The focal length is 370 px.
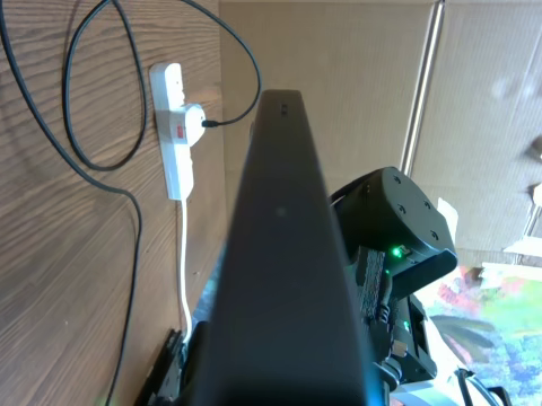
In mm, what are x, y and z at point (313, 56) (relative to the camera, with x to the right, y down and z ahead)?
(90, -316, 797)

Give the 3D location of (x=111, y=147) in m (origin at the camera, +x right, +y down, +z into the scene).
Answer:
(-0.178, -0.062, 0.401)

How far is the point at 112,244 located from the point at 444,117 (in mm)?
728

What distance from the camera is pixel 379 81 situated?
801 millimetres

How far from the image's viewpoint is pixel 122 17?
15.77 inches

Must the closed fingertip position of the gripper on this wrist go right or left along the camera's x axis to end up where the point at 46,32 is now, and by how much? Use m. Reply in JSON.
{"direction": "left", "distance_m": 0.180}

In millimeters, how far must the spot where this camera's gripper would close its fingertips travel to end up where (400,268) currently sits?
139

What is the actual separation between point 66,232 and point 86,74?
0.15 m

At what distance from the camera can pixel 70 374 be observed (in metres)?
0.36

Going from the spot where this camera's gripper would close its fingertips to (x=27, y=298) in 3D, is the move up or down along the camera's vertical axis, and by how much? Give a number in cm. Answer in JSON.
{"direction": "down", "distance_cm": 4.5}

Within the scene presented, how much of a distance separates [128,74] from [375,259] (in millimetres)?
364

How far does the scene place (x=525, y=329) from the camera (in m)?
1.04

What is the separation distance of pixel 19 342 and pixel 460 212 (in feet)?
3.00

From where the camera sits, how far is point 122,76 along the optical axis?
1.356 feet

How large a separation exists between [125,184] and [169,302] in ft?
0.84

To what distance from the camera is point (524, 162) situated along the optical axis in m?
0.84

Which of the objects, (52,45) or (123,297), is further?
(123,297)

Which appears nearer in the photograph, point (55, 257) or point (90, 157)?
point (55, 257)

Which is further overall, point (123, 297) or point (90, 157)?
point (123, 297)

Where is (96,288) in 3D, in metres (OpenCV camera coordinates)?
(-0.192, 0.094, 0.393)

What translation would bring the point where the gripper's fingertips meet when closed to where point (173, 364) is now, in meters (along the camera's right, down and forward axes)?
(-0.154, 0.229, 0.492)

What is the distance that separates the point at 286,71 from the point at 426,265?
0.69 m

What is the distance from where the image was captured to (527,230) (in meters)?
0.91

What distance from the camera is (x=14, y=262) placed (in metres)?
0.28

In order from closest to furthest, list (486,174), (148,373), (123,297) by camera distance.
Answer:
(123,297)
(148,373)
(486,174)

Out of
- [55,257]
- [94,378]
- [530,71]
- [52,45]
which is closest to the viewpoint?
[52,45]

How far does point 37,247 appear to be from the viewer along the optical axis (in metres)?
0.30
